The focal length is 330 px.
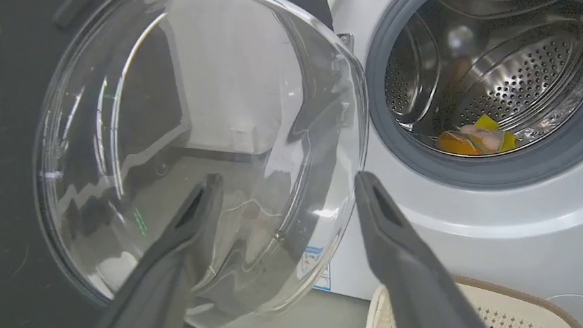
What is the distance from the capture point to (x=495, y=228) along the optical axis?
536mm

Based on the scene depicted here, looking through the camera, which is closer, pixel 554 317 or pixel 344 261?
pixel 554 317

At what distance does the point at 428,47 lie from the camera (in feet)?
2.609

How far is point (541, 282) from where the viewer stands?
1.772 feet

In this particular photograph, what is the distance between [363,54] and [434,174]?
0.741 feet

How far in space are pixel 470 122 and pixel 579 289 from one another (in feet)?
1.439

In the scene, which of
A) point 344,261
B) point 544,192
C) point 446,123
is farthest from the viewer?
point 446,123

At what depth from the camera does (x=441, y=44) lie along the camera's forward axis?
30.88 inches

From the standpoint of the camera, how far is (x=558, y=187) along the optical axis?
47.7 cm

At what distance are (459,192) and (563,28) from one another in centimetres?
43.3

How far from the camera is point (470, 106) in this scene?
0.823m

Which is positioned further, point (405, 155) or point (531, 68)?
point (531, 68)

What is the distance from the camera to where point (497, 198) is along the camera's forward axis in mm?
517

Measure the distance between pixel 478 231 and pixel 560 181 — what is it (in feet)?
0.458

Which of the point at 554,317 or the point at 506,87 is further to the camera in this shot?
the point at 506,87

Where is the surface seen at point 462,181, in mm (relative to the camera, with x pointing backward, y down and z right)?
(-526, 28, 273)

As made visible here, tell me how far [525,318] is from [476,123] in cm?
41.4

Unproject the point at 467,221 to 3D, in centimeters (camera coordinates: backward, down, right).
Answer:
(-55.0, 9.6, 29.4)

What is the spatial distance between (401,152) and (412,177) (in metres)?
0.049

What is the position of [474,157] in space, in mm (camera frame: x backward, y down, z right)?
(-543, -10, 301)

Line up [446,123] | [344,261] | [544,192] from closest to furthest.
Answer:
1. [544,192]
2. [344,261]
3. [446,123]

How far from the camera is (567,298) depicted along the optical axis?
1.764 feet

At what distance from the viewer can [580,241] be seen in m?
0.486
